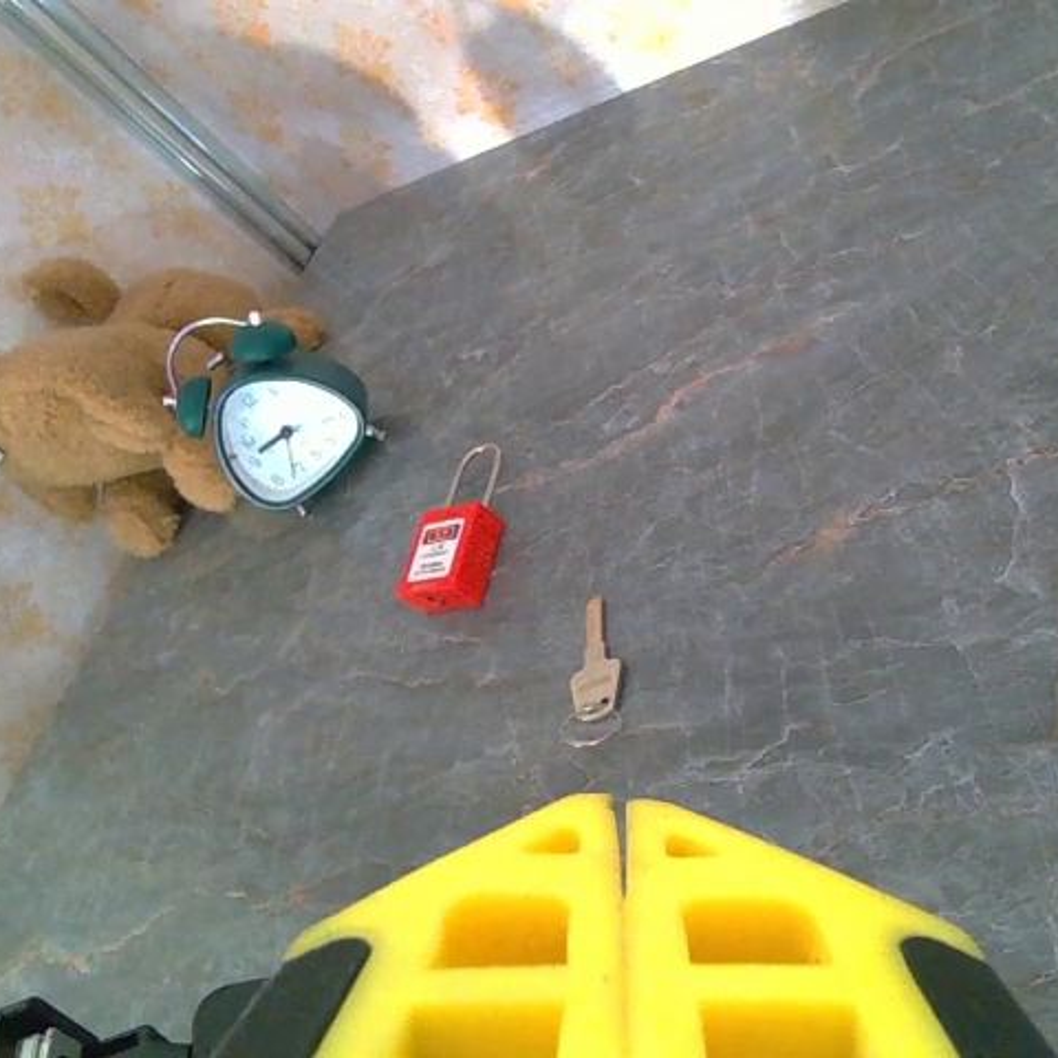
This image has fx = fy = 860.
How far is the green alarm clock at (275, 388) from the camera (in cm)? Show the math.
Actual size ≈ 7.4 cm
Opposite edges: (216, 448), (312, 353)
Apparent size = √((312 − 216)² + (448 − 353)²) = 135 px
Distance = focal length × actual size ÷ apparent size = 860 × 7.4 ÷ 135 = 47.1 cm
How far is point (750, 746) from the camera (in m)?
0.281
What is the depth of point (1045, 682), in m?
0.241
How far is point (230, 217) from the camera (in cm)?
76.8
